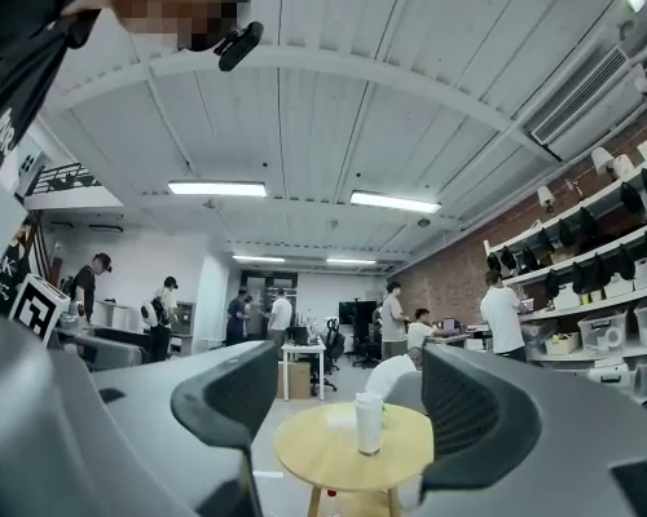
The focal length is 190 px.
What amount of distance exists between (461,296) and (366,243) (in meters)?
2.46

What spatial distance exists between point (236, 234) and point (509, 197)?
5.30 metres

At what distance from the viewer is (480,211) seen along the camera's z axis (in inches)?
113.84

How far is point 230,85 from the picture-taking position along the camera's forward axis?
50.83 inches

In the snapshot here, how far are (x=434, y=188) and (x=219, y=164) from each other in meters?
3.02

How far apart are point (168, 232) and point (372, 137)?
181.14 inches

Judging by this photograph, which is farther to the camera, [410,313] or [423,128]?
[410,313]

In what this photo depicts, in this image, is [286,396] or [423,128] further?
[286,396]

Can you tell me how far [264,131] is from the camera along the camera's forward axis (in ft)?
5.90

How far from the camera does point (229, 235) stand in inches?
175.53

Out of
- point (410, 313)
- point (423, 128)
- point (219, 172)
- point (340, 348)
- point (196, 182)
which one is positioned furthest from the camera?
point (410, 313)

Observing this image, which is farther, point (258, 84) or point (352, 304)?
point (352, 304)

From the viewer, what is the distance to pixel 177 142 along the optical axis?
5.725ft

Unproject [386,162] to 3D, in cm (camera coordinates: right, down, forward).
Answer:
(75.0, -118.0, 213.9)

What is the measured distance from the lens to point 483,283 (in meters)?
2.68

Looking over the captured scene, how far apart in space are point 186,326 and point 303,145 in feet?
12.56

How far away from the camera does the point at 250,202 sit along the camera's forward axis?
2996 mm

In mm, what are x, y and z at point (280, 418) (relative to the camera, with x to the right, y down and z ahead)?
(-557, 1903, 1992)

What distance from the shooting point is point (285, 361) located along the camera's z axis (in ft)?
8.68

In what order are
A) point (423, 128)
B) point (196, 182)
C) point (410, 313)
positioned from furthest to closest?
point (410, 313) → point (196, 182) → point (423, 128)

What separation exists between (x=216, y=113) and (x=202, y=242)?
3108mm

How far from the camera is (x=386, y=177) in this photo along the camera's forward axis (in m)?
2.41

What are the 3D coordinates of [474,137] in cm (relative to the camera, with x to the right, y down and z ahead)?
(164.4, -134.0, 155.5)
